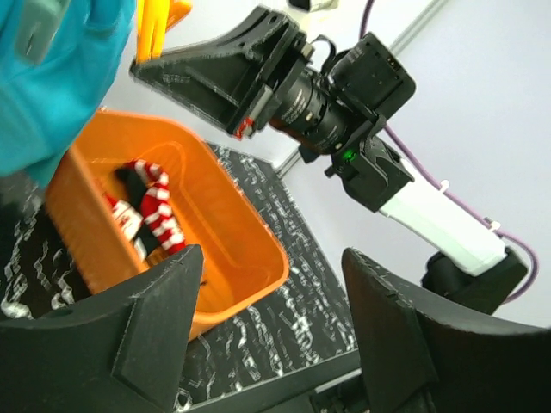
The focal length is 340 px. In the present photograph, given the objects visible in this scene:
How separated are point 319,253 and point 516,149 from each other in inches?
23.00

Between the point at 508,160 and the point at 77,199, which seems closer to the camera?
the point at 77,199

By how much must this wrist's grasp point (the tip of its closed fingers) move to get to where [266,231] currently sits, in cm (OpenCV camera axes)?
(-1.7, 2.1, 46.3)

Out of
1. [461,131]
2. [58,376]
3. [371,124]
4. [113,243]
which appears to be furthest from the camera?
[461,131]

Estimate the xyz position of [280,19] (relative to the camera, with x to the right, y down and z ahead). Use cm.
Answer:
(0.2, -14.2, 24.9)

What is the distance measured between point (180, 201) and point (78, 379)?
0.669 meters

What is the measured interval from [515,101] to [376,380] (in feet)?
3.239

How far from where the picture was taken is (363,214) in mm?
1056

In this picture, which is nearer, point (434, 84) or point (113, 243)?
point (113, 243)

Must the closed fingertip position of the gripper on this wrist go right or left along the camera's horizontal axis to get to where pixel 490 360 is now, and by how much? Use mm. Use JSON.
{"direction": "right", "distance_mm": 34}

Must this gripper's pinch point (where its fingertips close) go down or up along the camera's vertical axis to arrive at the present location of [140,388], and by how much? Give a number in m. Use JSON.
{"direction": "down", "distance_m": 0.026}

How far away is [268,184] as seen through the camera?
1128 millimetres

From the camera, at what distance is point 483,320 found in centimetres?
7.0

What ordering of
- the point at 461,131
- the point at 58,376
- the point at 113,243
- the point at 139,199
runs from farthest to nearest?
1. the point at 461,131
2. the point at 139,199
3. the point at 113,243
4. the point at 58,376

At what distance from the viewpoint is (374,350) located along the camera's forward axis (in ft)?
0.330

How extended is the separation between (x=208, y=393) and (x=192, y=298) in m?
0.468

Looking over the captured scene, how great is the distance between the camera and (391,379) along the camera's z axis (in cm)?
8.6

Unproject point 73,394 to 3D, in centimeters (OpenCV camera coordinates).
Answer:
(-3.7, 3.4, 6.1)

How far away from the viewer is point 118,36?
0.316 meters

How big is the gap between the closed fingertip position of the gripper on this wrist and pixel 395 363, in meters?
0.076

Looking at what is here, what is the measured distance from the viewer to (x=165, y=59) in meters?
0.237

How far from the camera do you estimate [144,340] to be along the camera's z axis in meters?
0.085

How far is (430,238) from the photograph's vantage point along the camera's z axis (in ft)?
1.348

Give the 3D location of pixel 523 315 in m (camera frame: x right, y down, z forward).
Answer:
(0.574, 0.246, 0.771)

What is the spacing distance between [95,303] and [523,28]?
44.11 inches

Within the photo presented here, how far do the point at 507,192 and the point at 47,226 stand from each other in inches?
38.73

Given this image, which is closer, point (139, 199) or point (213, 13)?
point (139, 199)
